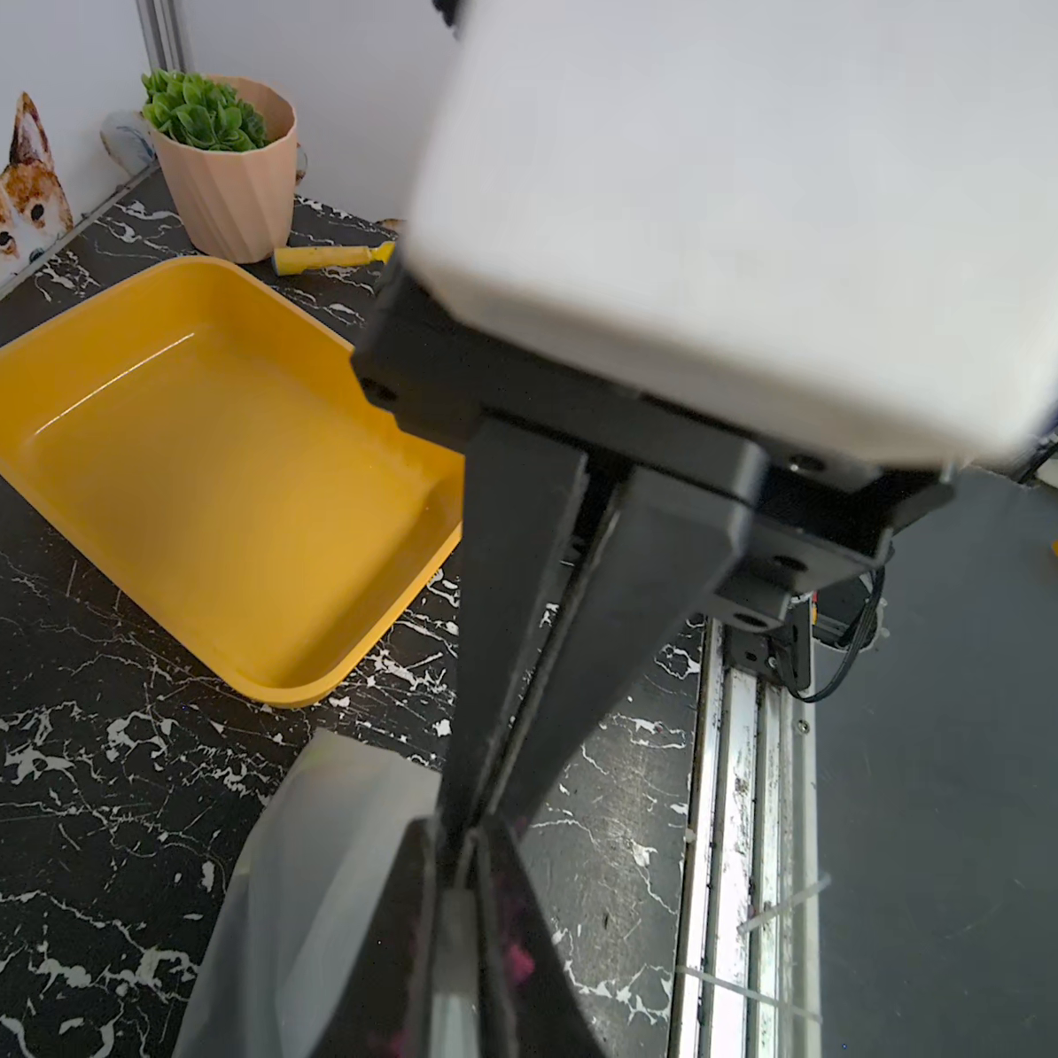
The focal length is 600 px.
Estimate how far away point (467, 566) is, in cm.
9.6
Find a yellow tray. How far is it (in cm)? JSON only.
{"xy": [175, 421], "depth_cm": 50.9}
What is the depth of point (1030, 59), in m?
0.039
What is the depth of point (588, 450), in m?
0.096
